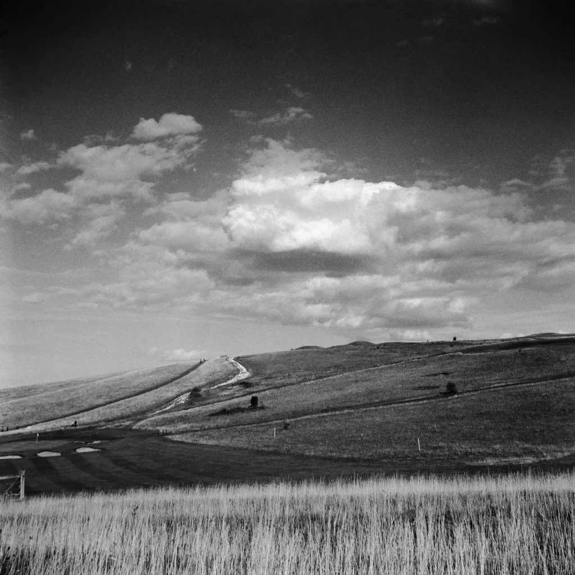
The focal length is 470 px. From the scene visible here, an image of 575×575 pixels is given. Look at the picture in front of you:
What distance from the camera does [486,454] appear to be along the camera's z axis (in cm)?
4069

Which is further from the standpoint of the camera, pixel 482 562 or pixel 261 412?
pixel 261 412

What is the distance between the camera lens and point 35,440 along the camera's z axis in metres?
68.8

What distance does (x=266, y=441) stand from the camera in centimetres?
5491

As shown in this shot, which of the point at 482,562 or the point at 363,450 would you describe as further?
the point at 363,450

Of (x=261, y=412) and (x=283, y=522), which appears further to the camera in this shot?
(x=261, y=412)

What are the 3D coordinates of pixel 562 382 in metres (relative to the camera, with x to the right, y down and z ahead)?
(38.67, 13.31, 65.75)

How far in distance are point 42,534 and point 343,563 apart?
24.9 feet

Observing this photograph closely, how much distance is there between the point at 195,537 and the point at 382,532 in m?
4.85

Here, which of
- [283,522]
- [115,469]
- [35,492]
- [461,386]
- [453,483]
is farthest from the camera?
[461,386]

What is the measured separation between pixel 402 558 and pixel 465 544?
51.0 inches

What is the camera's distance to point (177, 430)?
229 feet

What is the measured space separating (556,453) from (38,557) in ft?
132

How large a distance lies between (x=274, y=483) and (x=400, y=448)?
23738 mm

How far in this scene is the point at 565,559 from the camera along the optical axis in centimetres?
959

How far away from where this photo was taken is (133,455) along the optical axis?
1858 inches

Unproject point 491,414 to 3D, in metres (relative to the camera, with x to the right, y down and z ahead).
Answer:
(24.34, 15.14, 55.88)

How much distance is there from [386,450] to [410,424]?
11.1m

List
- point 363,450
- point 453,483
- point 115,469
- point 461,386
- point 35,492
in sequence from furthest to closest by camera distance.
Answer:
point 461,386
point 363,450
point 115,469
point 35,492
point 453,483

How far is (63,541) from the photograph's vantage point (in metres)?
10.8

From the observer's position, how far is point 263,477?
32.2m

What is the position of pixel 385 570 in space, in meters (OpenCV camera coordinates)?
(1.92, 5.55, 9.16)

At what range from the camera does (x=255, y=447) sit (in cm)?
5172
